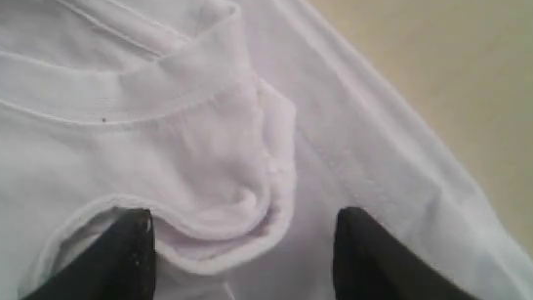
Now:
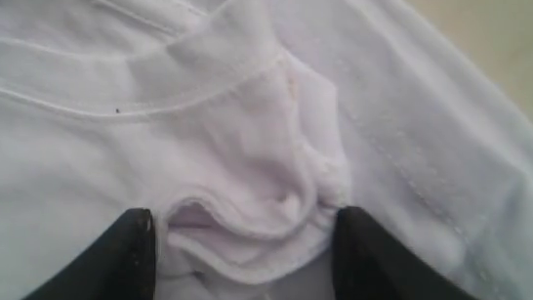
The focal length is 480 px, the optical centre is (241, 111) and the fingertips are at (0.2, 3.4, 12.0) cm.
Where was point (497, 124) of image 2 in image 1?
[421, 145]
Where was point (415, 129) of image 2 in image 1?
[358, 148]
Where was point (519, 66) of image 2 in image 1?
[437, 100]
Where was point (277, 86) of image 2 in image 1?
[248, 95]
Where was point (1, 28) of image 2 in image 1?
[2, 44]
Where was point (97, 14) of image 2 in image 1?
[95, 37]
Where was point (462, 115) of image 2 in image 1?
[395, 138]
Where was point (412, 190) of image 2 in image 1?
[354, 199]
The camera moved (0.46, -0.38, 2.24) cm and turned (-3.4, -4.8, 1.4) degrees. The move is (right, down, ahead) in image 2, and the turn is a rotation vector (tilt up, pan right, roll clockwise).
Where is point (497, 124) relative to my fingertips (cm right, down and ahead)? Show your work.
Match in image 1: (421, 145)
Lens distortion: small
Without the rotation = (421, 145) rotated by (3.4, 4.8, -1.4) degrees = (468, 112)
Parallax in x = 468 − 497 = -29 px
Pixels from centre = 468 − 241 = 227 px
Depth = (focal length × move right − pixels from centre × move ahead) / parallax = (480 × 0.46 − 227 × 2.24) / (-29) = (220.8 − 508.48) / (-29) = -287.68 / (-29) = 9.9 cm
Right of the camera = (x − centre x) × depth / focal length = (497 − 241) × 9.9 / 480 = 5.3 cm
Down from the camera = (y − centre y) × depth / focal length = (124 − 111) × 9.9 / 480 = 0.3 cm
Offset = (right, down, depth) − fingertips = (5.3, 0.3, 9.9) − (0.2, 3.4, 12.0) = (5.1, -3.1, -2.1) cm
Between the fingers? no
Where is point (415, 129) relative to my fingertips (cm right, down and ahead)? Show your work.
Match in image 1: (358, 148)
Lens distortion: small
Without the rotation = (358, 148) rotated by (3.4, 4.8, -1.4) degrees = (402, 117)
Parallax in x = 402 − 415 = -13 px
Pixels from centre = 402 − 241 = 161 px
Depth = (focal length × move right − pixels from centre × move ahead) / parallax = (480 × 0.46 − 161 × 2.24) / (-13) = (220.8 − 360.64) / (-13) = -139.84 / (-13) = 10.8 cm
Right of the camera = (x − centre x) × depth / focal length = (415 − 241) × 10.8 / 480 = 3.9 cm
Down from the camera = (y − centre y) × depth / focal length = (129 − 111) × 10.8 / 480 = 0.4 cm
Offset = (right, down, depth) − fingertips = (3.9, 0.4, 10.8) − (0.2, 3.4, 12.0) = (3.7, -3.0, -1.2) cm
Between the fingers? no
